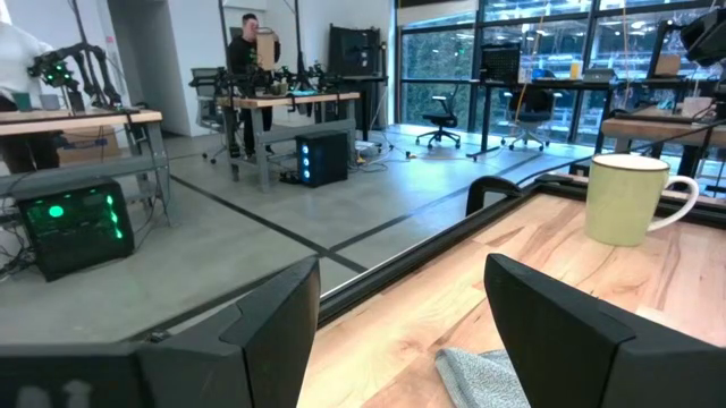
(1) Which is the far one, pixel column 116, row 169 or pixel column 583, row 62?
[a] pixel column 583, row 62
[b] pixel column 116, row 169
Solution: [a] pixel column 583, row 62
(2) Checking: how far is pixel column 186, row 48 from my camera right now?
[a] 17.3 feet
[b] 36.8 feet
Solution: [a] 17.3 feet
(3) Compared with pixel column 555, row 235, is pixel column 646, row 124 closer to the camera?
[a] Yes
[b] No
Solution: [b] No
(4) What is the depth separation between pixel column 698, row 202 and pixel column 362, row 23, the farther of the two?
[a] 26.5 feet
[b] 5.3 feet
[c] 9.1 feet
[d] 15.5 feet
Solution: [d] 15.5 feet
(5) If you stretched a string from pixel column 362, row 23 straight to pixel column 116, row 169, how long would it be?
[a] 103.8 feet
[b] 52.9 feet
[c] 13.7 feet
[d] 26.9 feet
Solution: [c] 13.7 feet
